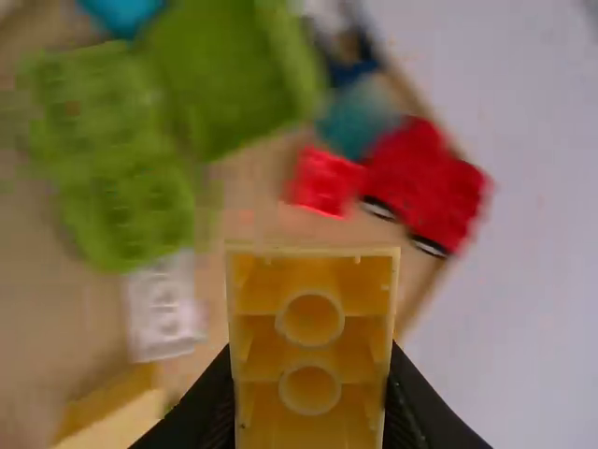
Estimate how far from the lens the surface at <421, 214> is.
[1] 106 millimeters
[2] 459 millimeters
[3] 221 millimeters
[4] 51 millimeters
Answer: 3
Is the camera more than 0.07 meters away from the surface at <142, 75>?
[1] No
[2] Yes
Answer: 2
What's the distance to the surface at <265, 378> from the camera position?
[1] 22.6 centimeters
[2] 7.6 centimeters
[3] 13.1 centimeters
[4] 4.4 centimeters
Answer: 2
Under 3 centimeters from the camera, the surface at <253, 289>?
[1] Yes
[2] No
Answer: 2
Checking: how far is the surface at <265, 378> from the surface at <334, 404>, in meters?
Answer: 0.016 meters.
